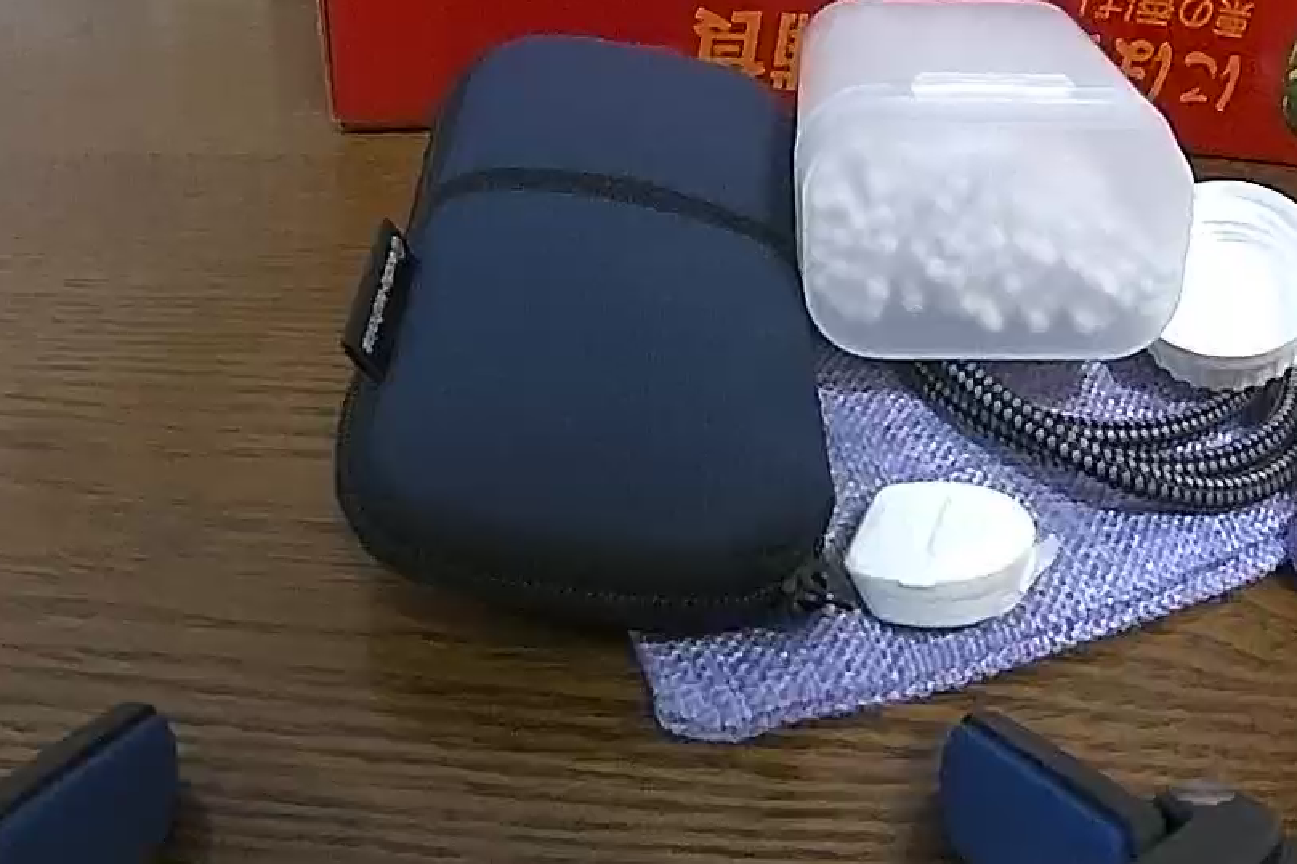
1. If your backpack had only a little room left, which would be harder to squeeze in: the navy pouch or the small white case located at (946, 552)?
(A) the navy pouch (B) the small white case
(A) the navy pouch
2. In a mirror-image copy of this picture, where would the white lid be relative to the navy pouch: left or right?
(A) right (B) left
(B) left
3. If the picture were rotated 90 degrees to the left, would the white lid sit above or below the navy pouch?
(A) below (B) above
(B) above
4. If someone wrote a minus sign in front of their answer for the length of the navy pouch minus the length of the small white case located at (946, 552), did they err?
(A) yes (B) no
(A) yes
